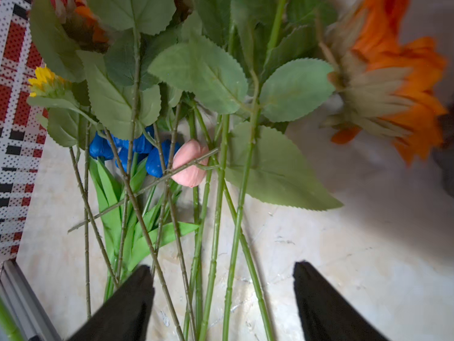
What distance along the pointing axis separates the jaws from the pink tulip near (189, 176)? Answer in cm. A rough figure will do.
11 cm
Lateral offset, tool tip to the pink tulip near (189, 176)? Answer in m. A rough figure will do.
left by 0.03 m
